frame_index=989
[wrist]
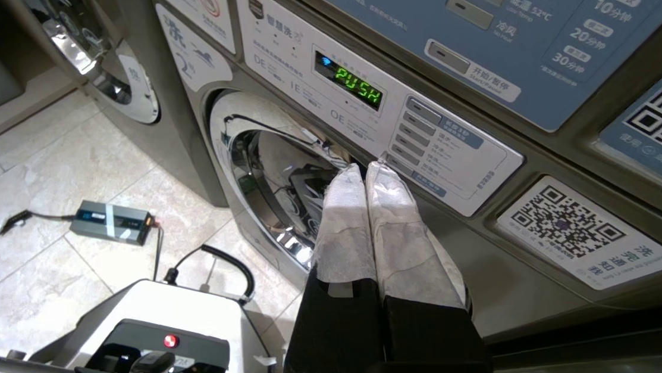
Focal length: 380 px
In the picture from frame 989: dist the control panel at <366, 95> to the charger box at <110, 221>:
111 cm
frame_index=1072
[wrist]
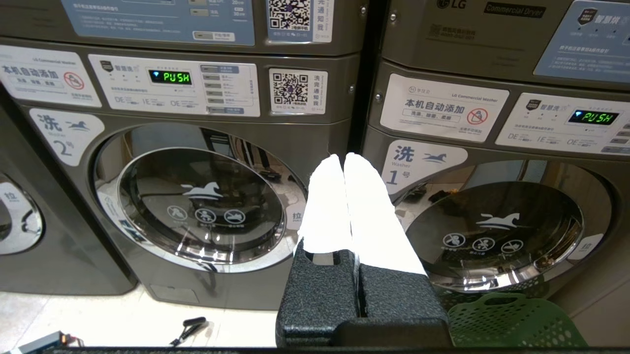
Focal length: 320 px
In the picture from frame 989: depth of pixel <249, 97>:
49 cm
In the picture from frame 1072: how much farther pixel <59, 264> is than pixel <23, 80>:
47 cm
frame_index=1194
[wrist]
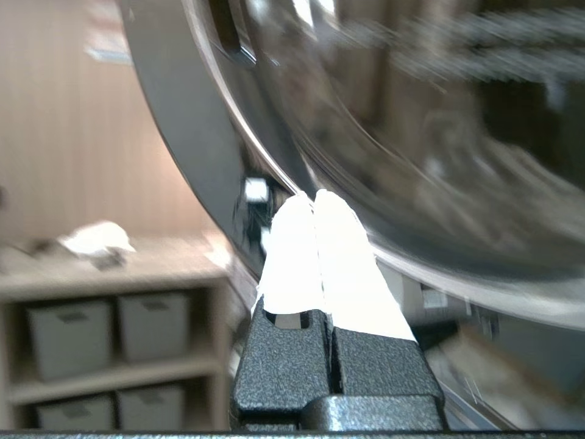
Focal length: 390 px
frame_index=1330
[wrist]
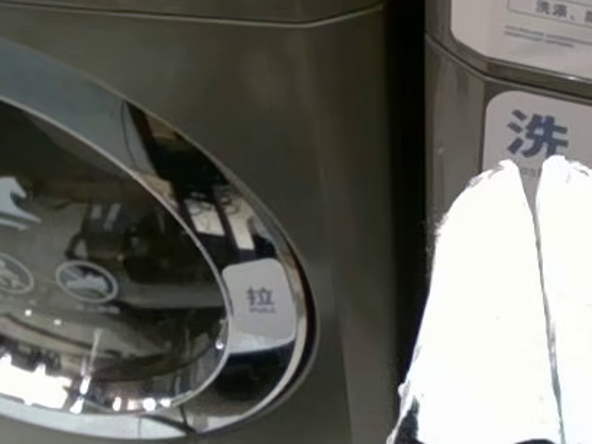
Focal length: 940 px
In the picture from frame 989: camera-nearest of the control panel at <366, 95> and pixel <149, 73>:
The control panel at <366, 95>
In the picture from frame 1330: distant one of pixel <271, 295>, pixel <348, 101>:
Pixel <271, 295>
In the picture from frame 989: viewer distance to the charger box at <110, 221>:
117 cm
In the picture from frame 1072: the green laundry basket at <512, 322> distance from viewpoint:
104 cm
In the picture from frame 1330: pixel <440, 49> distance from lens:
54 cm
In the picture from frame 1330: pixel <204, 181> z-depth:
70 cm
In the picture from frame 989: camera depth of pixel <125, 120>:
114 cm
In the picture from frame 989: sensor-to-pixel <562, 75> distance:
21 cm
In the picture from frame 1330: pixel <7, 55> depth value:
65 cm
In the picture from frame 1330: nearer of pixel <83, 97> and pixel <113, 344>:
Pixel <83, 97>
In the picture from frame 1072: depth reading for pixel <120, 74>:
54 cm
